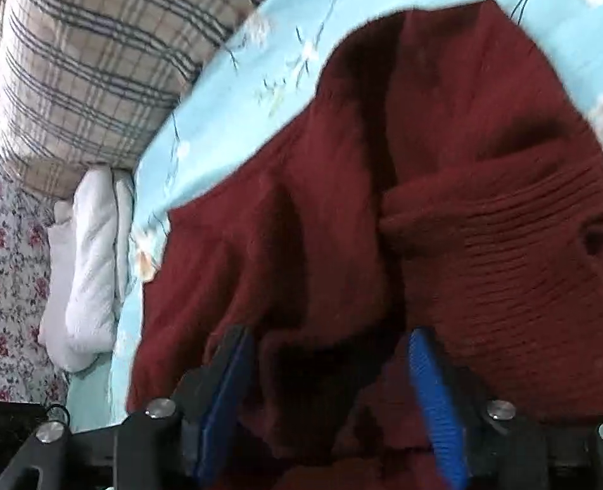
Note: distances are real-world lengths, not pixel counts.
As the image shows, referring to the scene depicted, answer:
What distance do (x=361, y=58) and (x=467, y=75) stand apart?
0.059 metres

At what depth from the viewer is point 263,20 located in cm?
35.0

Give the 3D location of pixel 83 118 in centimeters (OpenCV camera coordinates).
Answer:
(-34.1, -19.1, 51.1)

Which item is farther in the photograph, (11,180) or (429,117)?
(11,180)

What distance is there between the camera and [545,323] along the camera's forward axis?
10.5 centimetres

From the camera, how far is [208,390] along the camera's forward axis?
0.087 metres

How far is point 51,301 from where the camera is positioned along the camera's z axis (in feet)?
2.252

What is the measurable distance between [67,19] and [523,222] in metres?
0.517

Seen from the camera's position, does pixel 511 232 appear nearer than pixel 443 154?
Yes

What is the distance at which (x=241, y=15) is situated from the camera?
0.372 metres

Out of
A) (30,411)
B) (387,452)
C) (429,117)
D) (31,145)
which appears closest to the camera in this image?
(387,452)

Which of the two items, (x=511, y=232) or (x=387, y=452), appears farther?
(x=387, y=452)

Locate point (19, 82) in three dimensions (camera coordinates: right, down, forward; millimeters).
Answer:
(-452, -250, 455)

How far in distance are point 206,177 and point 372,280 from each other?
287 millimetres

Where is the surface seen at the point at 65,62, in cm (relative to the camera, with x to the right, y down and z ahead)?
(-32.7, -24.3, 41.6)

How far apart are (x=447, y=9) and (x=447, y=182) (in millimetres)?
110

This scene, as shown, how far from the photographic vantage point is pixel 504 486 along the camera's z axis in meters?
0.052

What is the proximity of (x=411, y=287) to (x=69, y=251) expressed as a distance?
76.0cm

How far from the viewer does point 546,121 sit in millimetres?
117

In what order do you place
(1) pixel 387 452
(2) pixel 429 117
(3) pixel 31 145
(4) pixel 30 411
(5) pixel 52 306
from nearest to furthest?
1. (1) pixel 387 452
2. (2) pixel 429 117
3. (4) pixel 30 411
4. (3) pixel 31 145
5. (5) pixel 52 306

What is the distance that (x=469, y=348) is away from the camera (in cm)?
12.4

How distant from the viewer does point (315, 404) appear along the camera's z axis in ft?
0.524
